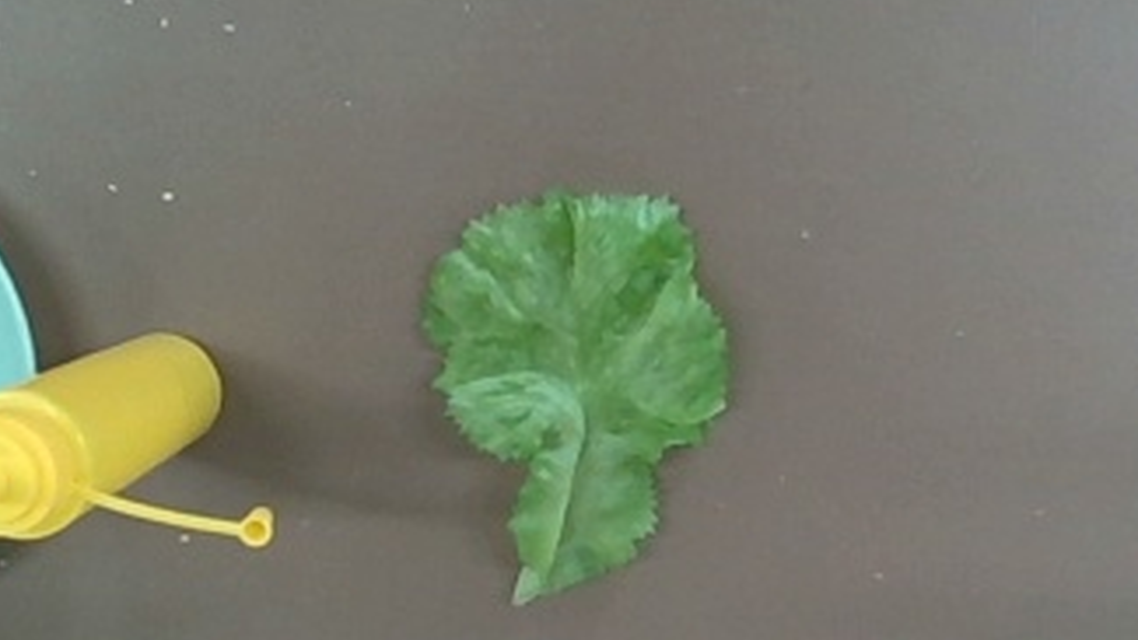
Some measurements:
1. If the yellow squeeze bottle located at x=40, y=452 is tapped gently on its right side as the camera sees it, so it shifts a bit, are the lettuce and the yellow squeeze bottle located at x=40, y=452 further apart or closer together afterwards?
further apart
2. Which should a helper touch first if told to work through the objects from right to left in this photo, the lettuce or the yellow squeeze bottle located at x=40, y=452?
the lettuce
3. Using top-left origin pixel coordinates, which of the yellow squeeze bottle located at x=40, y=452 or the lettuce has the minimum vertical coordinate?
the lettuce
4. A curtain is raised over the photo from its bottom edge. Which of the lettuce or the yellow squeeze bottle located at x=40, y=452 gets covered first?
the yellow squeeze bottle
